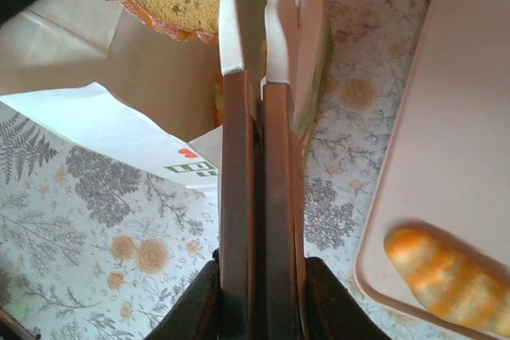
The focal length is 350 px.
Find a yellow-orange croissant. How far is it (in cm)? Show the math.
Position in the image: (456, 289)
Opposite edges: (437, 316), (473, 261)
Apparent span = √((473 − 437)² + (316 − 261)²) = 66 px
True span ≈ 5.8 cm
Distance from the camera = focal length × true span ÷ apparent span = 350 × 5.8 ÷ 66 = 30.8 cm
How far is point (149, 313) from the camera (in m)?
0.392
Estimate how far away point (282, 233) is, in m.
0.080
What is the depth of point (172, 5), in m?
0.136
